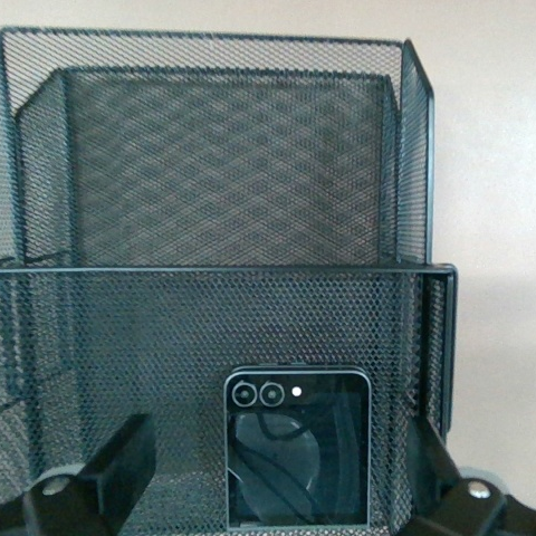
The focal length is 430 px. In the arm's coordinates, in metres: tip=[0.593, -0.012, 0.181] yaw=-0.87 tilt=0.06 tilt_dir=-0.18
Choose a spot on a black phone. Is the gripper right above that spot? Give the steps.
Black phone: pixel (296, 418)
Going straight down, the gripper lands at: (285, 385)
Offset right in the image ≈ 0.005 m
Offset up in the image ≈ -0.016 m
Image right, in the arm's axes = (cos(yaw), sin(yaw)) = (cos(-0.87), sin(-0.87)) = (0.645, -0.764)
Image up, in the arm's axes = (-sin(yaw), cos(yaw)) = (0.764, 0.645)
Move = offset right * image right + offset up * image up = 0.005 * (0.645, -0.764) + (-0.016) * (0.764, 0.645) = (-0.009, -0.014) m
Target = tip + move = (0.593, -0.012) + (-0.009, -0.014) = (0.584, -0.026) m
Distance to move = sqrt((-0.009)^2 + (-0.014)^2) = 0.017 m
Lined up (within 0.02 m)? 0.017 < 0.02, so yes
